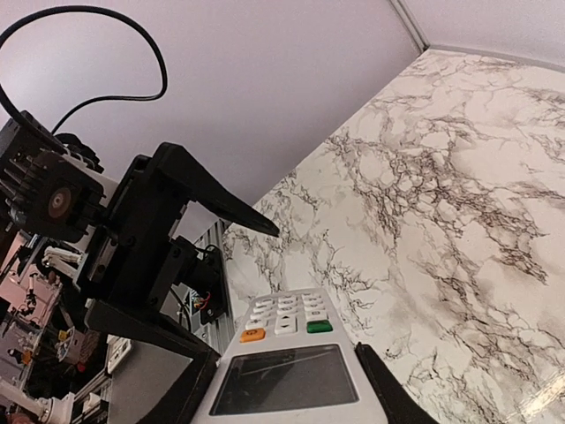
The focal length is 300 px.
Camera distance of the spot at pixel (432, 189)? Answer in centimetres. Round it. Roughly 39 centimetres
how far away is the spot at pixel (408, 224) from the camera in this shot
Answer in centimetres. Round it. Roughly 39 centimetres
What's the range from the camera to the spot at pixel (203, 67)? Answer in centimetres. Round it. Roughly 61 centimetres
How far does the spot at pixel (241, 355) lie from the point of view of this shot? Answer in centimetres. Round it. Roughly 9 centimetres
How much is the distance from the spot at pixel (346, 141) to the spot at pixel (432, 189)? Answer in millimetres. Roughly 266 millimetres
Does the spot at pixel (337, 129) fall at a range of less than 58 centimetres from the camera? Nope
